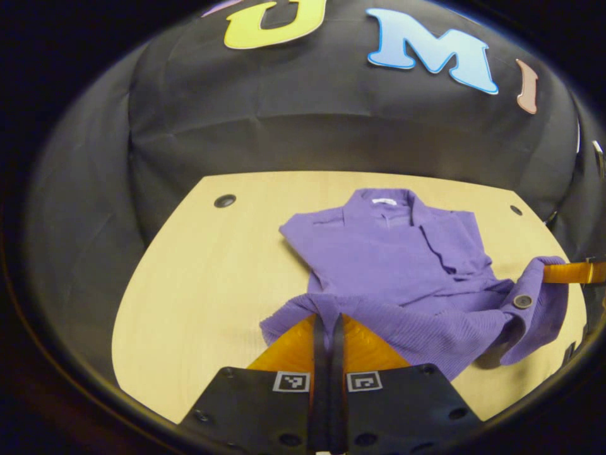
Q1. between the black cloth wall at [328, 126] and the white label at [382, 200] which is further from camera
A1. The black cloth wall is further.

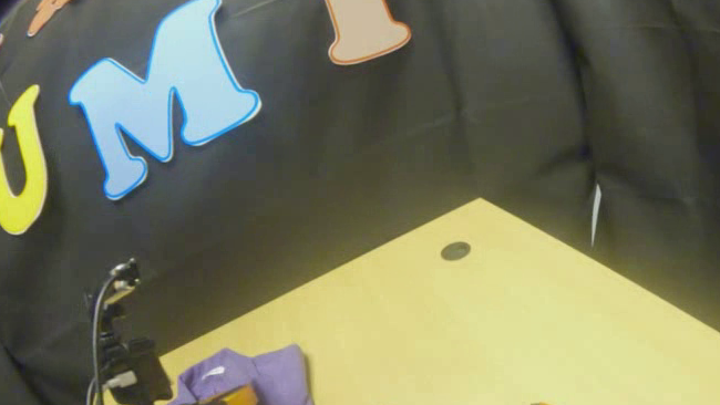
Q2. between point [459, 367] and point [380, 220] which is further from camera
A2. Point [380, 220] is further.

